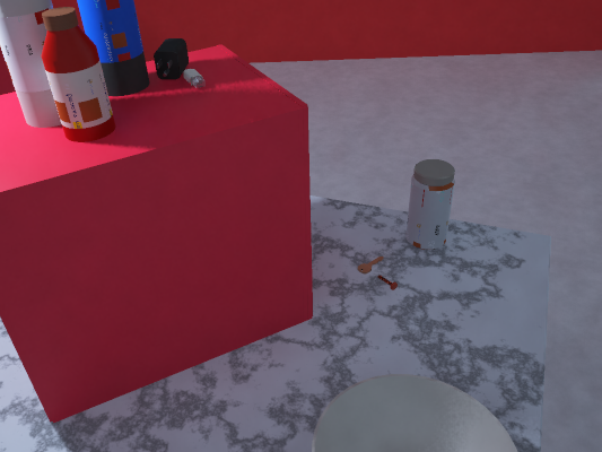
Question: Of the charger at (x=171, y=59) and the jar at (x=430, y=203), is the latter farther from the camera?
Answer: yes

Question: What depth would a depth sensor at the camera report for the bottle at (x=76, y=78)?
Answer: 20.3 inches

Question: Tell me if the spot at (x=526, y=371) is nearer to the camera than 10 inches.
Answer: no

